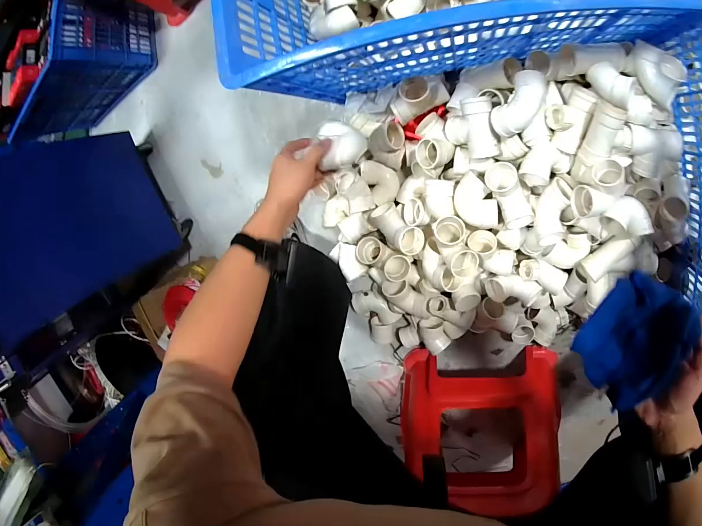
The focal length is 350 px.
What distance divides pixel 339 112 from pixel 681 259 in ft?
2.837

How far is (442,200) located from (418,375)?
1.549 feet

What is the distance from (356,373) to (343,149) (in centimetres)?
68.4

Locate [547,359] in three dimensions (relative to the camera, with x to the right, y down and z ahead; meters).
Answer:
(0.497, 0.261, 0.789)

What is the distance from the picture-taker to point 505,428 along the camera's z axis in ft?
3.130

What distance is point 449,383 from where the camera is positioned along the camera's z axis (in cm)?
76.8

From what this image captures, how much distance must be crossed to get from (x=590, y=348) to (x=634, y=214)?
0.323 meters

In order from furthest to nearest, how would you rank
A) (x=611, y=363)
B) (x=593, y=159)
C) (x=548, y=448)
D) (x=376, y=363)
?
(x=376, y=363) → (x=548, y=448) → (x=593, y=159) → (x=611, y=363)

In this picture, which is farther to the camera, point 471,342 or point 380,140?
point 471,342

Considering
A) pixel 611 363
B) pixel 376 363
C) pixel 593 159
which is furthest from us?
pixel 376 363

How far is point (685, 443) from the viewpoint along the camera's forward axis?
0.691ft

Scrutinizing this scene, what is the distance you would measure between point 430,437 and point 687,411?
0.494 m

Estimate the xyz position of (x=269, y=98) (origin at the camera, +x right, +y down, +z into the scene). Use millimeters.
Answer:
(-225, -408, 814)

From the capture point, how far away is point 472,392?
0.726 metres

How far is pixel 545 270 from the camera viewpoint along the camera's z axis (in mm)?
646

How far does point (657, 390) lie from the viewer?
9.35 inches

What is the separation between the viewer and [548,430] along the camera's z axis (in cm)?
59.6

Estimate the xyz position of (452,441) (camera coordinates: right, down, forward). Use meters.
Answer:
(0.296, 0.575, 0.986)

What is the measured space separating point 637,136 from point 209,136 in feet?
3.293

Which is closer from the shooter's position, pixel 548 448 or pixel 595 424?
pixel 548 448

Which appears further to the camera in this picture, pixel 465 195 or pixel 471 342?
pixel 471 342

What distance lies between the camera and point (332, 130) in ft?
1.761

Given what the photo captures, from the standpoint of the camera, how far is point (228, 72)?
1.210ft
